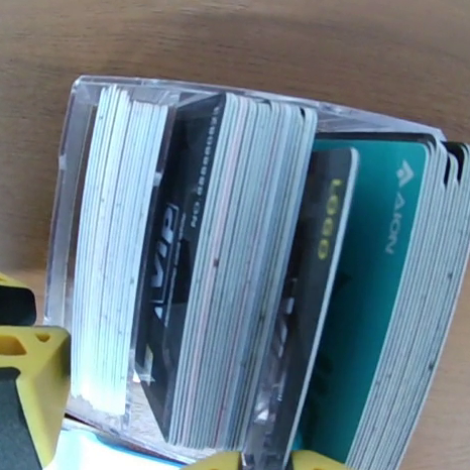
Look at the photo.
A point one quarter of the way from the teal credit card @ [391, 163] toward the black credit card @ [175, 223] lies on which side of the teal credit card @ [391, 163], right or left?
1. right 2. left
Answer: 2
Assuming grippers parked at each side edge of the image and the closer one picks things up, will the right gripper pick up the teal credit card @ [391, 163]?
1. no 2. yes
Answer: 2
